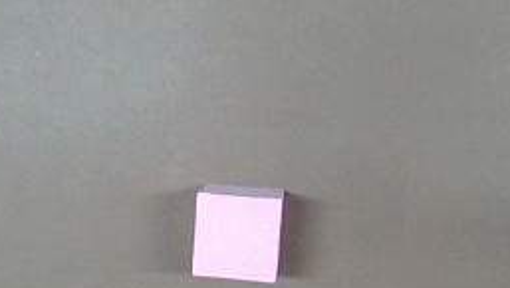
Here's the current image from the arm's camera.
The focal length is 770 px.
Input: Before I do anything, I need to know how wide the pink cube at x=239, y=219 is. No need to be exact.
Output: 6 cm
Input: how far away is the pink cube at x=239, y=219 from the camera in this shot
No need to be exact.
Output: 54 cm
